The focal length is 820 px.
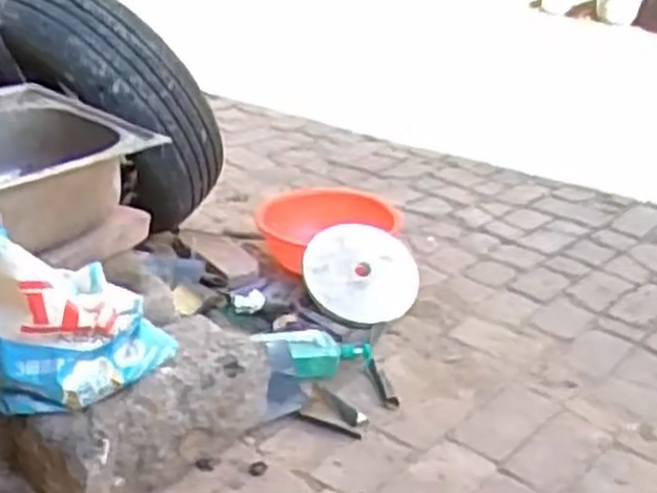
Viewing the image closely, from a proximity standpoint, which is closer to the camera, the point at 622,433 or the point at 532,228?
the point at 622,433

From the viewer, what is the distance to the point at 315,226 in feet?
6.418

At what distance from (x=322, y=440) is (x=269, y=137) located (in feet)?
5.108

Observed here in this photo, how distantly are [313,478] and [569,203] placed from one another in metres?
1.210

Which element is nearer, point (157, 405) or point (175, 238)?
point (157, 405)

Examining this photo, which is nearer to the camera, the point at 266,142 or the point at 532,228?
the point at 532,228

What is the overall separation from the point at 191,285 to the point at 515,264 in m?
0.774

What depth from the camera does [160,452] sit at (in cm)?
126.1

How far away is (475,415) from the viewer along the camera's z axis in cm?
149.5

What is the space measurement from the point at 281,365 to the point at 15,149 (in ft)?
2.032

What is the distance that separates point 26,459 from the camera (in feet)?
4.137

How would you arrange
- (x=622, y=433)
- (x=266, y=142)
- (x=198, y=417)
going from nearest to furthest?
(x=198, y=417)
(x=622, y=433)
(x=266, y=142)

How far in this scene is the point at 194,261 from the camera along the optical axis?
1.866 meters

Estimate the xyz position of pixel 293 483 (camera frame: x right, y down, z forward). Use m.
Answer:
(-0.057, 0.388, 1.342)

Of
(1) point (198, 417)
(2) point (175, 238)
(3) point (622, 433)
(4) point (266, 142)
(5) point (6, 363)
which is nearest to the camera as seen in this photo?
(5) point (6, 363)

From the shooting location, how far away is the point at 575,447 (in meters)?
1.400

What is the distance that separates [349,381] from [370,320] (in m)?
0.221

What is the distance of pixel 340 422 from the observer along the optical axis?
1458mm

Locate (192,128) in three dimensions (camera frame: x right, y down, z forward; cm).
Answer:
(-29.7, -25.8, 183.4)

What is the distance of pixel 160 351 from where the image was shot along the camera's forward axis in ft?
4.296

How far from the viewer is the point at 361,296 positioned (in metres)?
1.798

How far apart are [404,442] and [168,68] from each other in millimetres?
881

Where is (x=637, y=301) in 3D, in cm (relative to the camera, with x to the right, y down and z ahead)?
(69.8, 12.3, 183.0)
